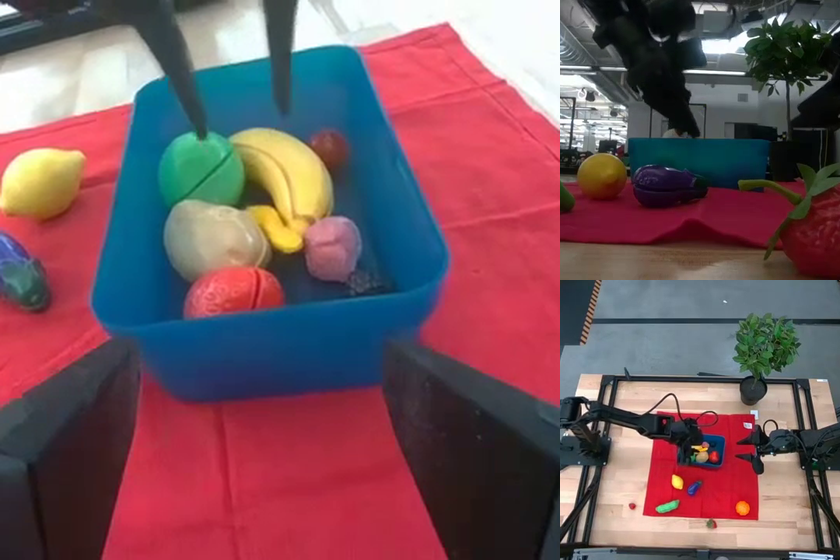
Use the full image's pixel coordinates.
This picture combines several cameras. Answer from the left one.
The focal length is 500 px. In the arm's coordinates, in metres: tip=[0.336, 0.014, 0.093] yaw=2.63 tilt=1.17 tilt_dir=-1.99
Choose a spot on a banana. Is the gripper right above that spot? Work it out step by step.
Banana: at (291, 171)
Going straight down, the gripper lands at: (309, 527)
Error right in the picture ≈ 0.013 m, ignoring height (the point only appears left of the landing spot because of the viewpoint)
Error up in the picture ≈ 0.168 m
Picture right, in the arm's axes = (cos(yaw), sin(yaw)) = (cos(2.63), sin(2.63)) = (-0.872, 0.490)
Picture up, in the arm's axes = (-sin(yaw), cos(yaw)) = (-0.490, -0.872)
Move = error right × picture right + error up × picture up = 0.013 × (-0.872, 0.490) + 0.168 × (-0.490, -0.872) = (-0.094, -0.140) m
New position = tip + move = (0.336, 0.014) + (-0.094, -0.140) = (0.242, -0.126) m
Distance to move = √((-0.094)² + (-0.140)²) = 0.169 m
Lined up (within 0.02 m)? 0.169 ≥ 0.02, so no
